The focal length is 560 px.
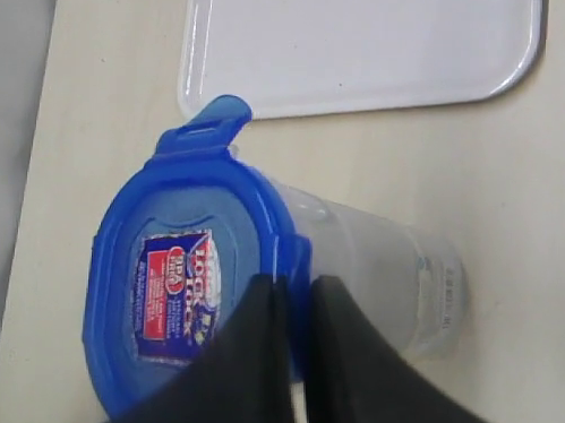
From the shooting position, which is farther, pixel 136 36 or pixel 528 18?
pixel 136 36

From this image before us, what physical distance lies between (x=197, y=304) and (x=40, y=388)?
416mm

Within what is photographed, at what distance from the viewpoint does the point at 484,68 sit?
29.2 centimetres

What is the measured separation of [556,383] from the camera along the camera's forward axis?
0.836 feet

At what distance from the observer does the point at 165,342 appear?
0.522 ft

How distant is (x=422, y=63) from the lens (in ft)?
1.033

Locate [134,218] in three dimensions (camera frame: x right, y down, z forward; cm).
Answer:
(-4.6, 0.2, 17.6)

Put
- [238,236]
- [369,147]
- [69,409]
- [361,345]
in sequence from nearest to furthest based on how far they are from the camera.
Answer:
[361,345] < [238,236] < [369,147] < [69,409]

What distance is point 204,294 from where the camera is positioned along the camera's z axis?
0.150 meters

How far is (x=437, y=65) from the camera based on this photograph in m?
0.309

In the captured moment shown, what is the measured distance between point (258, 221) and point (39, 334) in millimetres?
444

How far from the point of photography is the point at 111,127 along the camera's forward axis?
19.32 inches

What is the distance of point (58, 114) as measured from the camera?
54.5cm

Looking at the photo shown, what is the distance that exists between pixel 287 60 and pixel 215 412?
1.098ft

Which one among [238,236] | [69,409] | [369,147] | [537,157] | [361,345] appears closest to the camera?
[361,345]

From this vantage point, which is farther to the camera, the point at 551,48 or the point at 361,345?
the point at 551,48

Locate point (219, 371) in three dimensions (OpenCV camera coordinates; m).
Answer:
(-0.009, 0.023, 0.080)

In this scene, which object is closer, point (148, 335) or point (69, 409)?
point (148, 335)

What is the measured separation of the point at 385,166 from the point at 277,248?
204 millimetres

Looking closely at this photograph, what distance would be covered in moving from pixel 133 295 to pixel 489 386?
18.8 cm

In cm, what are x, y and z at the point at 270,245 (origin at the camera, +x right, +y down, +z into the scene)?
(-0.3, 0.8, 13.3)

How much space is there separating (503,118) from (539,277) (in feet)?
0.272

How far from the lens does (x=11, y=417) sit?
52.1cm
